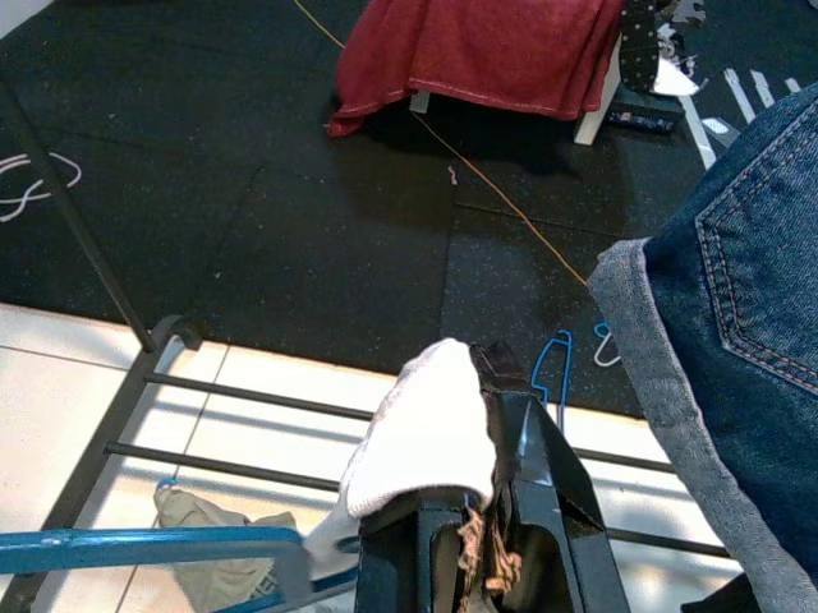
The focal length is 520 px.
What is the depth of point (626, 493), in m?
0.863
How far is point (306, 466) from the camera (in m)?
0.829
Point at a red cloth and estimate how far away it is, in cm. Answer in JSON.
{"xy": [485, 50], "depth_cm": 105.6}
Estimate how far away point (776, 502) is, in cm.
22.9
